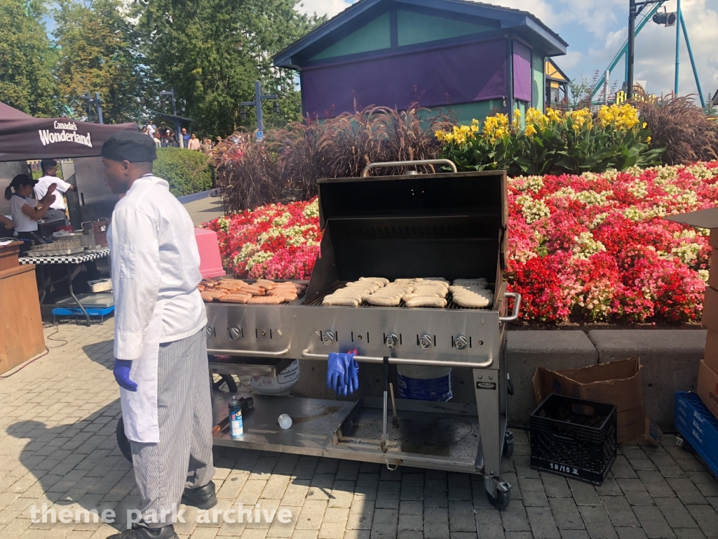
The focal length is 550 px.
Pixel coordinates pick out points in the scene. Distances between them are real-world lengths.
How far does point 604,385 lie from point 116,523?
3180 mm

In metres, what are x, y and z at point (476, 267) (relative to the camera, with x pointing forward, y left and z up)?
(4.07, -0.86, 0.01)

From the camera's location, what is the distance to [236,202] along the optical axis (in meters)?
9.59

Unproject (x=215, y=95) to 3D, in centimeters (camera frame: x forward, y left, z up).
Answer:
(3152, 815, 987)

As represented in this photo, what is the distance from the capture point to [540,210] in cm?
591

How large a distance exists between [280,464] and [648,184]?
5.36 metres

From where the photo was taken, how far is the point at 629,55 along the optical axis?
13.3 m

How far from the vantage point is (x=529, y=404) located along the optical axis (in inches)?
161

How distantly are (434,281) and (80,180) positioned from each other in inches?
372

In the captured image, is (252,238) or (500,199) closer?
(500,199)

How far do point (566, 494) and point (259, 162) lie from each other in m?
7.52

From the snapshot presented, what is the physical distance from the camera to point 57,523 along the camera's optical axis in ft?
11.1

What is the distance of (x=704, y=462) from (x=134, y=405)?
348 cm

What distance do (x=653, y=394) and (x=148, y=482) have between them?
3.39 m

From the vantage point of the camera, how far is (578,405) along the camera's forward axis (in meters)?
3.70

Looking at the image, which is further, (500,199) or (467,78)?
(467,78)

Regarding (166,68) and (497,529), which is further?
(166,68)

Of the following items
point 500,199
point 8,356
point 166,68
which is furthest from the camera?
point 166,68

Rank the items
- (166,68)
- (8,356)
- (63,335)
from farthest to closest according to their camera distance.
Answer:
(166,68), (63,335), (8,356)

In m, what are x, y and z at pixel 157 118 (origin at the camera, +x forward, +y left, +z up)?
(40.50, 14.73, 10.99)

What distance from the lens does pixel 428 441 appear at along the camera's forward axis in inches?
142

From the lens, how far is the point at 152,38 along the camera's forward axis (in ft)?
118

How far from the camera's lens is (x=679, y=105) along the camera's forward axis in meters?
8.80
